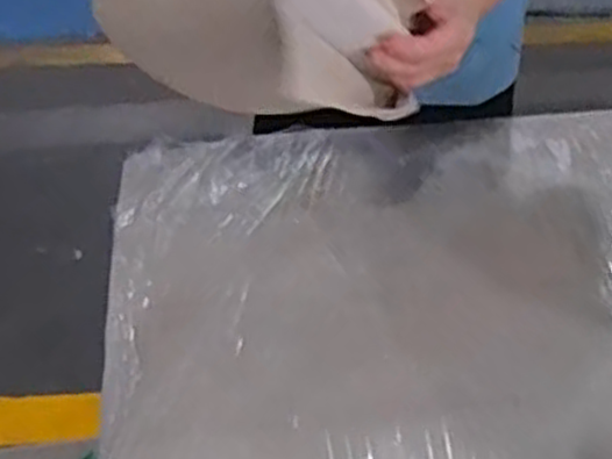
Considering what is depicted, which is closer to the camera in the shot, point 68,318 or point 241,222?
point 241,222

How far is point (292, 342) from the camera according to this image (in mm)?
877

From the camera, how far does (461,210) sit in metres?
1.019

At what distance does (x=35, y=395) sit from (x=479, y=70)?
117.6cm

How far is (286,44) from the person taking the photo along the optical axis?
670 millimetres

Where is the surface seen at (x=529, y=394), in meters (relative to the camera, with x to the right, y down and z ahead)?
(0.209, 0.154, 0.834)

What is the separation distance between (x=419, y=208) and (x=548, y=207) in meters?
0.146

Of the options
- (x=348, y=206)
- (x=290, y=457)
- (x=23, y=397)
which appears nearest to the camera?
(x=290, y=457)

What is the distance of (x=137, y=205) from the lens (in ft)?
3.388

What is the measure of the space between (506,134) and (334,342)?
1.345ft

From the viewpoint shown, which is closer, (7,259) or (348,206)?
(348,206)

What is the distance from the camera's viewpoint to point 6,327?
193.2 centimetres

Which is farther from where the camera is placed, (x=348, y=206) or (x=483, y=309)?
(x=348, y=206)

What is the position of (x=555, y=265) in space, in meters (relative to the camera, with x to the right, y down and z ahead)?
(0.265, 0.038, 0.948)

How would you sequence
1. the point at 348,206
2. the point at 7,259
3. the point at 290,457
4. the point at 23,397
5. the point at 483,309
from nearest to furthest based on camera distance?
1. the point at 290,457
2. the point at 483,309
3. the point at 348,206
4. the point at 23,397
5. the point at 7,259

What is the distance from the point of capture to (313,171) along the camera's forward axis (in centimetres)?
107.3

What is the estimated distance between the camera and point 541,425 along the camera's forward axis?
2.658ft

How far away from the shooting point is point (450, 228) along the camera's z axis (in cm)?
100.3

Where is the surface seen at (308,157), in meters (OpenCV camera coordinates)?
(0.004, -0.088, 1.093)

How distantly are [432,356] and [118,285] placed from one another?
1.078 feet

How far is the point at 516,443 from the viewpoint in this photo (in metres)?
0.797

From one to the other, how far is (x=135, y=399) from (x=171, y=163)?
0.339 meters

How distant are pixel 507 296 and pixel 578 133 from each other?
1.006 ft
